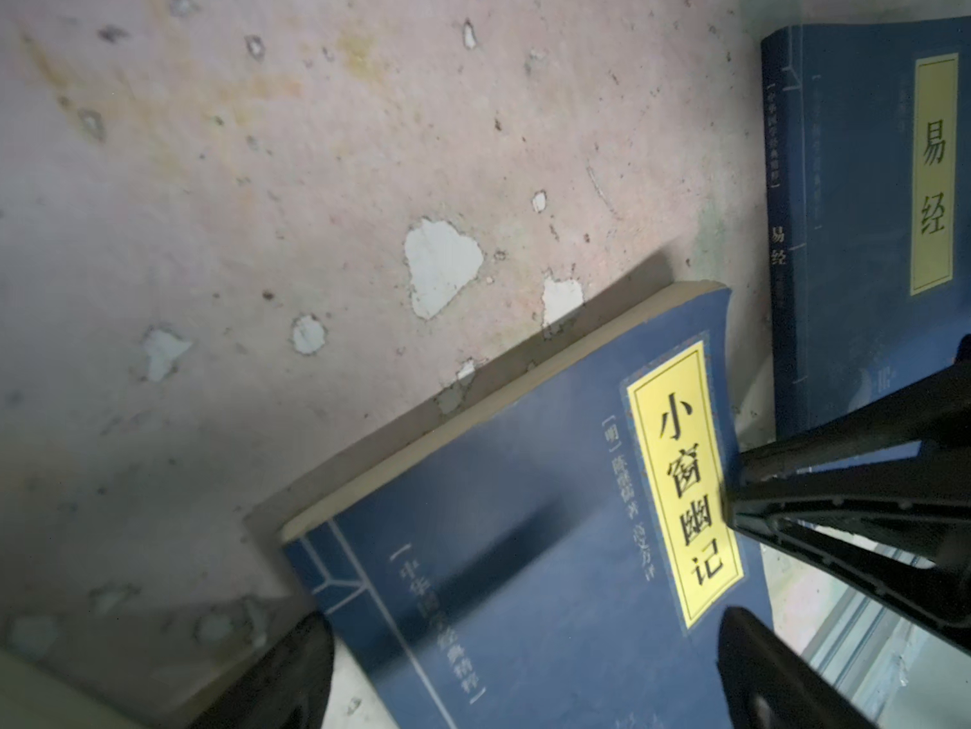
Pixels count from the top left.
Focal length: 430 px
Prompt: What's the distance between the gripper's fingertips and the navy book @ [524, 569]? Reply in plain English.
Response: Distance is 1.5 centimetres.

